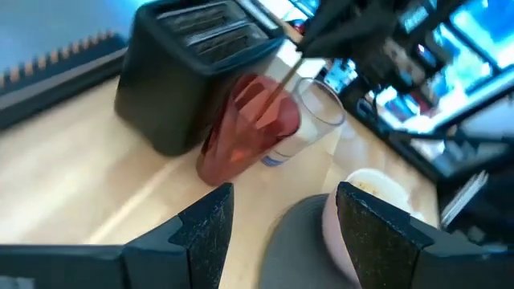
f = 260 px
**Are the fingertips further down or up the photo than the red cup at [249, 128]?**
Down

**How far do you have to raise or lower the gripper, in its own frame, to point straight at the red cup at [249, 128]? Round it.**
Down by 2 cm

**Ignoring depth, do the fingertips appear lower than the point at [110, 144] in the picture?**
Yes

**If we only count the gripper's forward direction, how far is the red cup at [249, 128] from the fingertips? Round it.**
Roughly 17 cm

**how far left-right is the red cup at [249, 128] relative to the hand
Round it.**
Left by 2 cm

